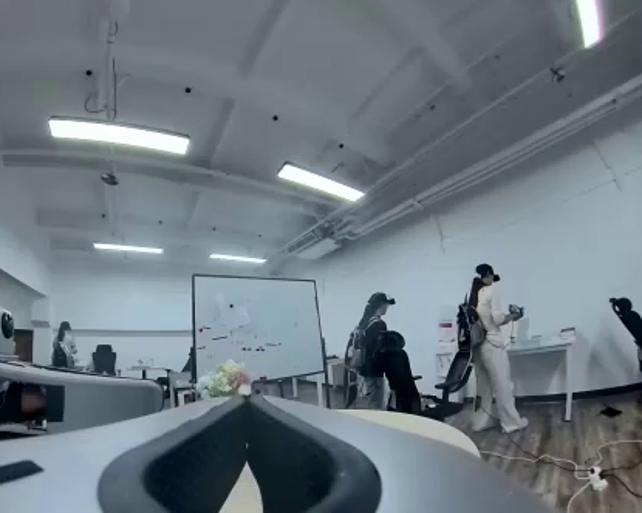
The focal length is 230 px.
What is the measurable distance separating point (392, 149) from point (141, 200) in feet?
12.906

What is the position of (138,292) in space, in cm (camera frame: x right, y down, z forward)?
(-369.3, 70.2, 376.5)

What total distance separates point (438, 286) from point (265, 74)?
3.422 metres

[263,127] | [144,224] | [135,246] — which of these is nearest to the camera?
[263,127]

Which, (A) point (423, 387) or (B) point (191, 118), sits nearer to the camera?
(B) point (191, 118)

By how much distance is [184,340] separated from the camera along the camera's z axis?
13.532 ft

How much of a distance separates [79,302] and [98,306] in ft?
1.361

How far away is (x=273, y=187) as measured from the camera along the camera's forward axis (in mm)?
3464

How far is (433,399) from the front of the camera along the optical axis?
1911mm

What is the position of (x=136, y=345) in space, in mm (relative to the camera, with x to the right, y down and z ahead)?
(-3618, 1785, 3490)

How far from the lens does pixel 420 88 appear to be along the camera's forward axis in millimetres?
2621

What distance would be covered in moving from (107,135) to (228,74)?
1.310 meters

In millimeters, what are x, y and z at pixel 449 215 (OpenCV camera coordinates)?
(1893, -608, 3421)

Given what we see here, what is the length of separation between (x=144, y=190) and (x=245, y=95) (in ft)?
6.714

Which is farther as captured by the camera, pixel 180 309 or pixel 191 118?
pixel 180 309

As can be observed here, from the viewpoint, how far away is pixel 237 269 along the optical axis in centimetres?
526.5

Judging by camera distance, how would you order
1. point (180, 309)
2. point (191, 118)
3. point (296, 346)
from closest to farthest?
1. point (296, 346)
2. point (191, 118)
3. point (180, 309)

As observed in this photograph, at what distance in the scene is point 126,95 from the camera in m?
1.640

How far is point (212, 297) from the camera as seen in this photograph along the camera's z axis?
1641 mm

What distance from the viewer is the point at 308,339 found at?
2.057 metres

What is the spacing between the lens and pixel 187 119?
2.226m

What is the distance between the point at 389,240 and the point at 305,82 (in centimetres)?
275.7
